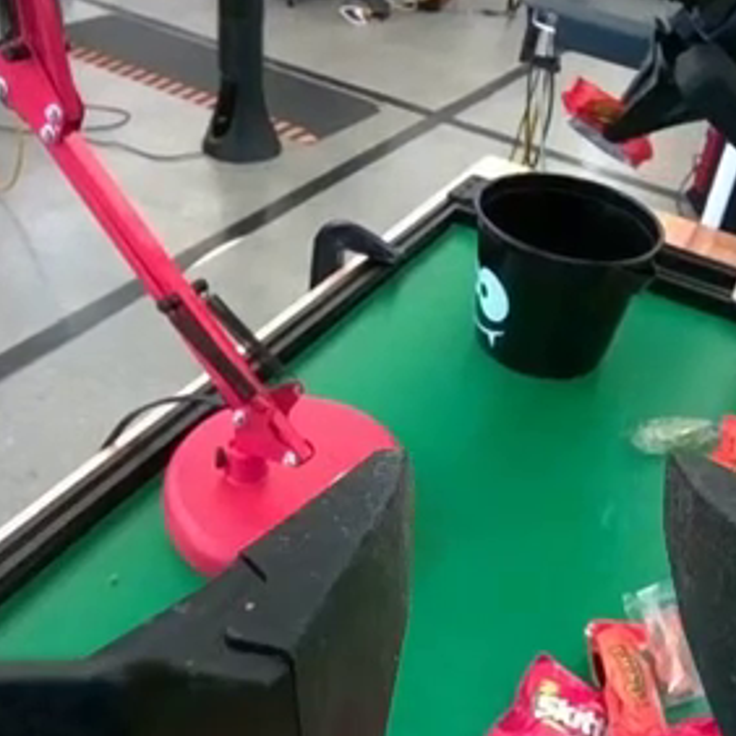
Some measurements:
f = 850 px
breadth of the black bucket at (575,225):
12 centimetres
